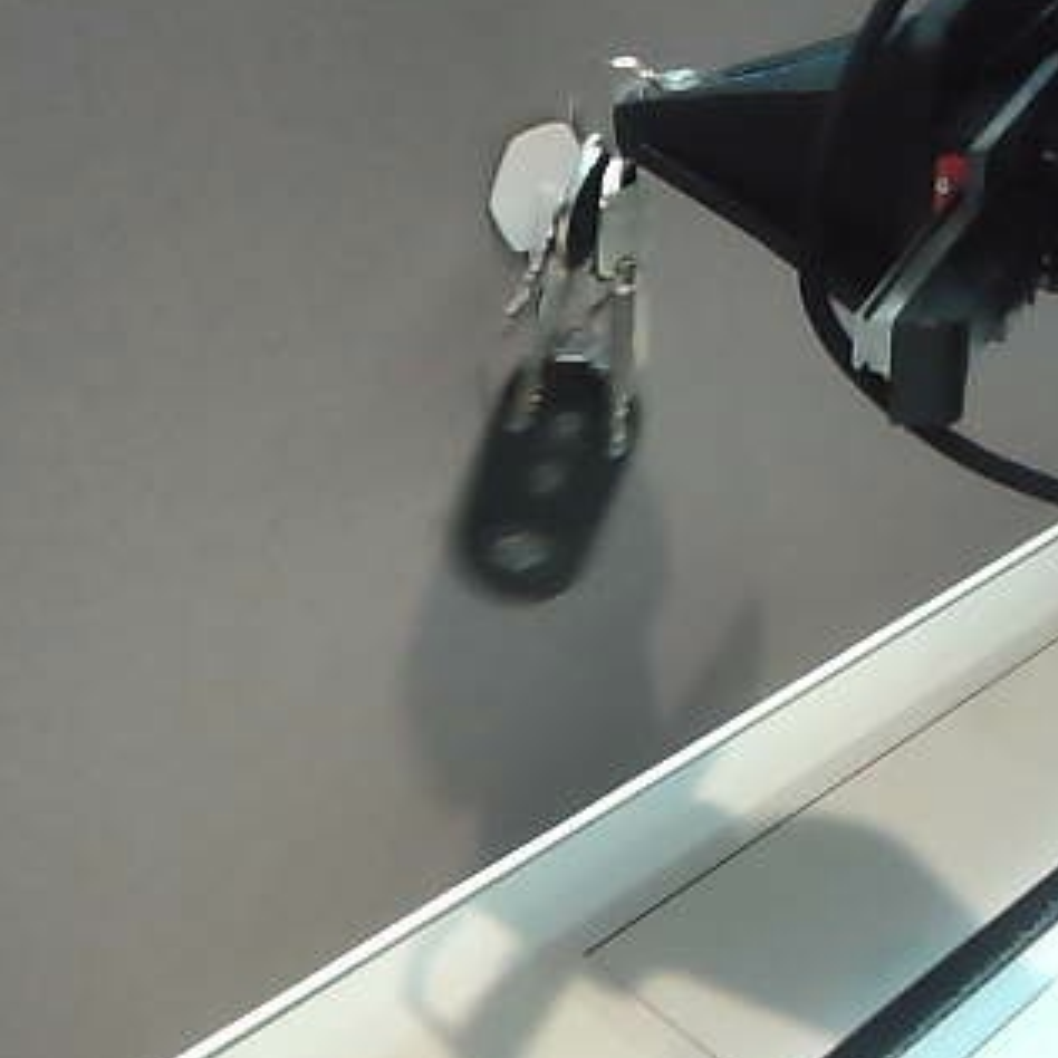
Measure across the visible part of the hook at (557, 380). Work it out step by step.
Actual size: about 13.4 cm
Opposite edges: (537, 597), (581, 137)
Size in pixels = sqrt((581 - 537)^2 + (597 - 137)^2) = 462 px
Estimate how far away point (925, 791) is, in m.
0.570
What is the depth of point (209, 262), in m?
0.326
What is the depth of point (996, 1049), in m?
0.472
